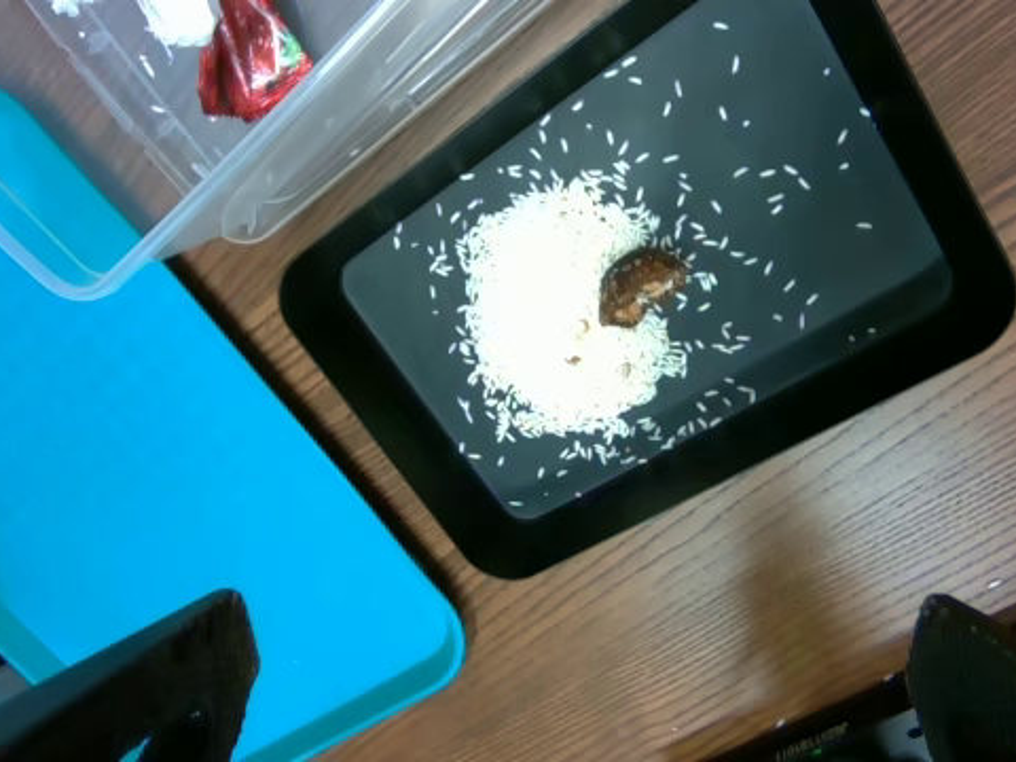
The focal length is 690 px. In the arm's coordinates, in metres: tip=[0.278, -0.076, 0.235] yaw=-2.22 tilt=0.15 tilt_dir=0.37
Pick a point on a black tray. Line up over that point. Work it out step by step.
Black tray: at (911, 276)
Going straight down, the gripper lands at: (647, 288)
Gap right in the picture: about 0.115 m
Gap up in the picture: about 0.004 m
Picture right, in the arm's axes = (cos(yaw), sin(yaw)) = (cos(-2.22), sin(-2.22)) = (-0.605, -0.797)
Picture up, in the arm's axes = (-sin(yaw), cos(yaw)) = (0.797, -0.605)
Move = gap right * picture right + gap up * picture up = 0.115 * (-0.605, -0.797) + 0.004 * (0.797, -0.605) = (-0.066, -0.094) m
Target = tip + move = (0.278, -0.076) + (-0.066, -0.094) = (0.212, -0.170) m
Length of the move = sqrt((-0.066)^2 + (-0.094)^2) = 0.115 m
Lined up before moving (within 0.02 m)? 0.115 >= 0.02, so no
